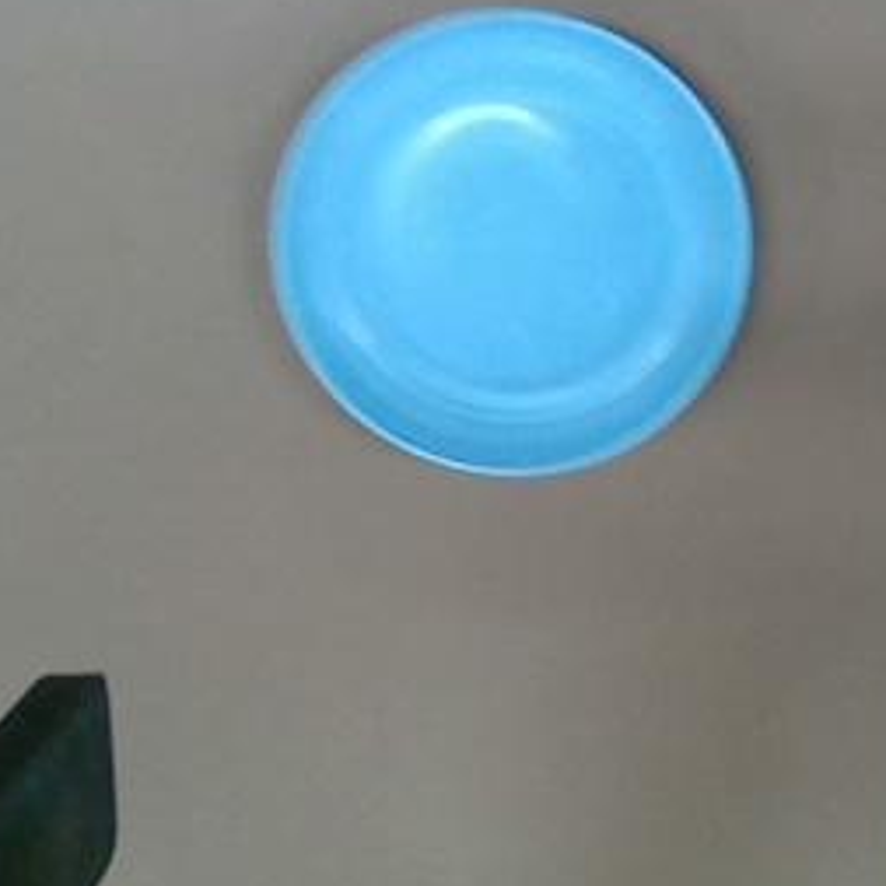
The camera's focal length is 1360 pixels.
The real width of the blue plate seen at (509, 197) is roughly 0.201 m.
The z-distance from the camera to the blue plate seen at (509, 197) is 0.587 m.
